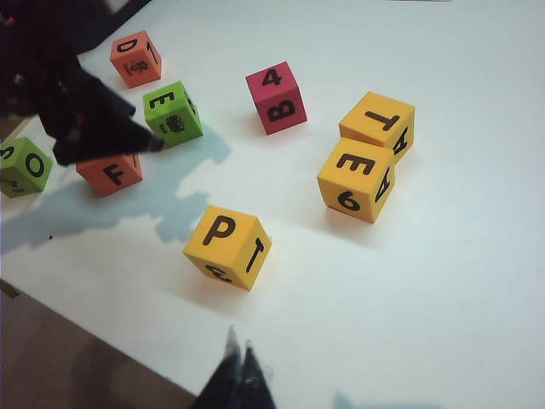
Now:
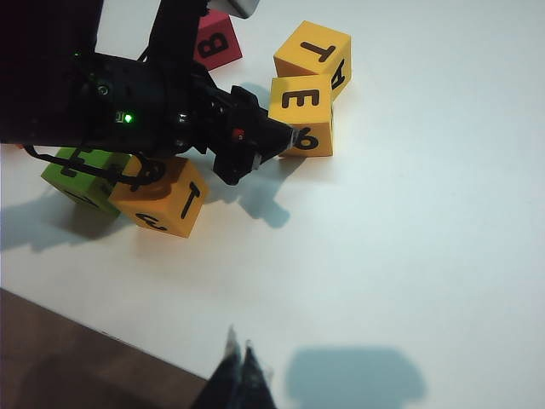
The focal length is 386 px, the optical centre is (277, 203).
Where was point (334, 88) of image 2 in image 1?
[396, 153]
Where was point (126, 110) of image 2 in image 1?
moved
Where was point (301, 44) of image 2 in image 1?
[366, 113]
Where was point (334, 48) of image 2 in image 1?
[398, 117]
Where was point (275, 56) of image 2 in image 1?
[340, 123]
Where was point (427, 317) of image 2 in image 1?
[491, 396]
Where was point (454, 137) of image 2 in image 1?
[520, 208]
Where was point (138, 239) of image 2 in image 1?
[202, 287]
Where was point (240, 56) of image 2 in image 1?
[306, 120]
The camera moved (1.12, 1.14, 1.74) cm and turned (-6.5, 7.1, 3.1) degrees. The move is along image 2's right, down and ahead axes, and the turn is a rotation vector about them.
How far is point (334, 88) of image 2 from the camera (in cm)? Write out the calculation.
Same point in image 1: (396, 153)
Lens distortion: small
With the camera's turn undone = (396, 153) rotated by (6.5, -7.1, -3.1) degrees = (343, 105)
Shift in y = 105 − 88 = 17 px
Pixels from centre = 105 − 203 = -98 px
Depth = (focal length × move down − pixels from centre × move ahead) / shift = (386 × 1.14 − (-98) × 1.74) / 17 = (440.04 − (-170.52)) / 17 = 610.56 / 17 = 35.9 cm
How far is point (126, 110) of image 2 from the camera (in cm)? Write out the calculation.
Same point in image 1: it moved, so can't triangulate
Depth ≈ 21.3 cm
